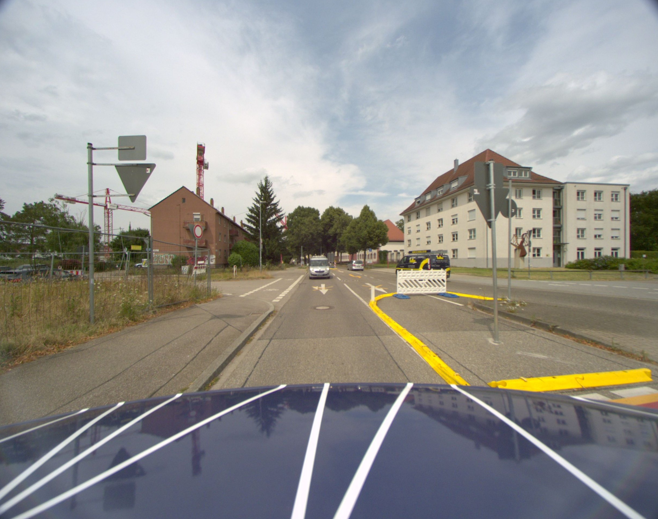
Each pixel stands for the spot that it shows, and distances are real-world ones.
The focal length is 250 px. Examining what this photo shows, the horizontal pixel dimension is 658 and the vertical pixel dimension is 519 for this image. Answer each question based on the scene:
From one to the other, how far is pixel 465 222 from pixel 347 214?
39.7m

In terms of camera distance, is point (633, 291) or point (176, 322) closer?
point (176, 322)

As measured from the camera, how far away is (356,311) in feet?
26.2

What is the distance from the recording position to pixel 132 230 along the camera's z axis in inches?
2460

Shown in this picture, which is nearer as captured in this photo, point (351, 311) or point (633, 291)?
point (351, 311)

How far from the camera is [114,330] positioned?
502 centimetres

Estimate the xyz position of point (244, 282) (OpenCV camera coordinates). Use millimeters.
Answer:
(-6921, 1850, 19994)

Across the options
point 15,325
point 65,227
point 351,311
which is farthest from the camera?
point 65,227

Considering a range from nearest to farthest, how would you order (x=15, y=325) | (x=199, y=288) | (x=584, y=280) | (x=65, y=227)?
(x=15, y=325) → (x=199, y=288) → (x=584, y=280) → (x=65, y=227)

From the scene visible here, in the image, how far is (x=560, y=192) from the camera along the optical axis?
3572 centimetres

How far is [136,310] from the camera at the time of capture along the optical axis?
5.61 metres

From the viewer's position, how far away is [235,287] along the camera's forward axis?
15.9m

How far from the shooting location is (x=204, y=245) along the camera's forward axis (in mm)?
37206

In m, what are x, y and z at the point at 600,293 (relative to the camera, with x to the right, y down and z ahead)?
(12.73, 1.60, 11.64)

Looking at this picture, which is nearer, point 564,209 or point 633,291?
point 633,291

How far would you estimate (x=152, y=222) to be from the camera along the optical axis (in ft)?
122

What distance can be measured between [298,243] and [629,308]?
57.8 metres

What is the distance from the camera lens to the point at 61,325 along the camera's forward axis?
180 inches

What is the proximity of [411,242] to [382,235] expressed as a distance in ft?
49.1

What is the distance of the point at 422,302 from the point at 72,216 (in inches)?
2589

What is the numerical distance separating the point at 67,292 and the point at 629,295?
21.7 m

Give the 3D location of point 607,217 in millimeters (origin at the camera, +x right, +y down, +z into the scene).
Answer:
(40281, -6135, 35961)

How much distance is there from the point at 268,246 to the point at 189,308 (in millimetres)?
40156
